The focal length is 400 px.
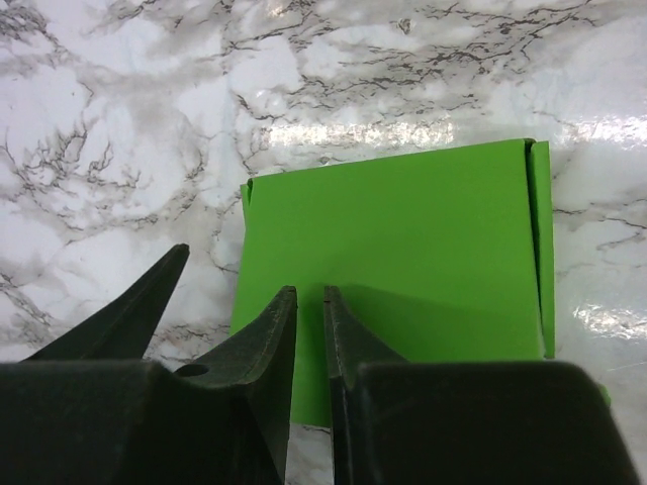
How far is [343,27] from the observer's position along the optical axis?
0.609 feet

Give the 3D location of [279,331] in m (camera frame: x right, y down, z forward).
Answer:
(-0.012, 0.022, 0.101)

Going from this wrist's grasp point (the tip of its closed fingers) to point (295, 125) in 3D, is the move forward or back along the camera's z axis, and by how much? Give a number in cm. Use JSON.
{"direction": "forward", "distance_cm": 5.4}

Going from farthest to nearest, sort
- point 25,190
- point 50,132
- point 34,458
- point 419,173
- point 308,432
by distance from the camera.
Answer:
point 25,190 > point 50,132 > point 308,432 > point 419,173 > point 34,458

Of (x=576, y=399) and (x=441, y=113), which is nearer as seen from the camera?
(x=576, y=399)

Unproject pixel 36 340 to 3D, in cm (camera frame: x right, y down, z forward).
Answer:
(-24.6, 8.1, 33.3)

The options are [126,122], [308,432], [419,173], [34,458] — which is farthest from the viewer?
[126,122]

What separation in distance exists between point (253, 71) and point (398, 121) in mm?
84

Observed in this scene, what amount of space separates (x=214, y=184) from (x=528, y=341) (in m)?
0.179

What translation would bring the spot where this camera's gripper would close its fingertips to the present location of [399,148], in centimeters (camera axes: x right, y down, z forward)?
(4.0, -6.4, 3.5)

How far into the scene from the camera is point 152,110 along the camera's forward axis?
24.1 cm

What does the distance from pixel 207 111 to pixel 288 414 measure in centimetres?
17.6

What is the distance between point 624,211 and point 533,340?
0.238 ft

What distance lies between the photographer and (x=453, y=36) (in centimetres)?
16.7

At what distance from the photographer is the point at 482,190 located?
0.133 metres

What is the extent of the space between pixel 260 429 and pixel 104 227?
0.255 meters

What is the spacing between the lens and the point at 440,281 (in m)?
0.136

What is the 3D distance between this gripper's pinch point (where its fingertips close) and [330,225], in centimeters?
2.8

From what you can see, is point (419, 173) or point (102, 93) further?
point (102, 93)

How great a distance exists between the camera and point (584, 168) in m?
0.155

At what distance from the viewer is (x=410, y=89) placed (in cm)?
17.7

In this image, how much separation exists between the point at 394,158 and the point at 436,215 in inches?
1.11

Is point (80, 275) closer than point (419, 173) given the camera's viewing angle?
No

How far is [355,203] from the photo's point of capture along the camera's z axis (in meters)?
0.152

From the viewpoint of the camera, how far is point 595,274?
159mm

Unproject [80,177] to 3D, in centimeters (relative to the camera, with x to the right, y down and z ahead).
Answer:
(-17.4, -4.8, 27.8)

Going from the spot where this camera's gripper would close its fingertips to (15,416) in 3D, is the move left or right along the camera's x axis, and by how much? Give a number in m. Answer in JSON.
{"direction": "left", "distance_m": 0.019}
